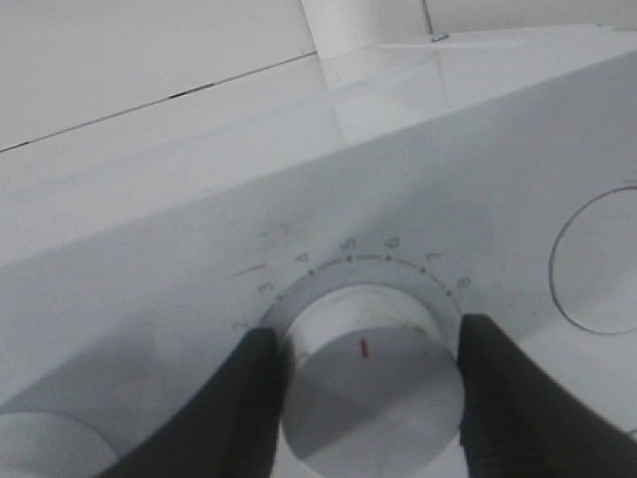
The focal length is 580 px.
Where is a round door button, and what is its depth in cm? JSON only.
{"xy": [623, 260], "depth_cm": 13.5}
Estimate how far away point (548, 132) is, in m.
0.124
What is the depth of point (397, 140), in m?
0.119
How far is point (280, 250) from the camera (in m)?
0.120
